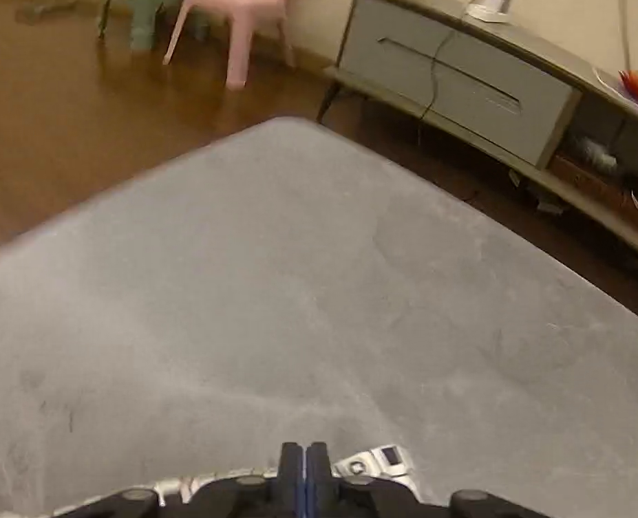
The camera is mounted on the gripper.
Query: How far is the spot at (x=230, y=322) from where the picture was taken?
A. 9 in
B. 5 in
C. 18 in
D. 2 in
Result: A
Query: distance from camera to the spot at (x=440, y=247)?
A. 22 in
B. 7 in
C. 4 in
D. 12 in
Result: D
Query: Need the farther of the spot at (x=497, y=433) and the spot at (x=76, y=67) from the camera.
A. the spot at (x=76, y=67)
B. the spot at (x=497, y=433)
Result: A
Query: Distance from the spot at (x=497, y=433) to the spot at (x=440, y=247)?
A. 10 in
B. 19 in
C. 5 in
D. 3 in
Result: C
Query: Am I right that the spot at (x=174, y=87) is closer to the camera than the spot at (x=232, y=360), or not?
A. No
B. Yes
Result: A
